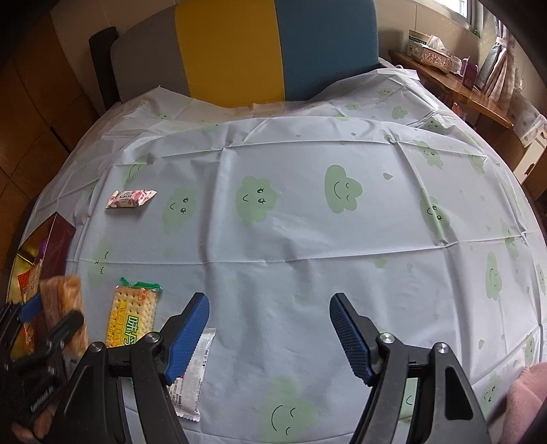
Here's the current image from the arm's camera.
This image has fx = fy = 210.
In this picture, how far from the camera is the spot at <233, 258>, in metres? approximately 0.197 m
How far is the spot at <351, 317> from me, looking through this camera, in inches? approximately 3.4 in
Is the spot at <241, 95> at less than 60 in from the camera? yes
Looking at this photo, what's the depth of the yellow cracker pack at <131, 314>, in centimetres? approximately 15.9 cm
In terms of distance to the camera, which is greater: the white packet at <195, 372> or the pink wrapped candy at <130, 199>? the pink wrapped candy
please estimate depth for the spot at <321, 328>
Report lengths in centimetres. approximately 15.9 cm
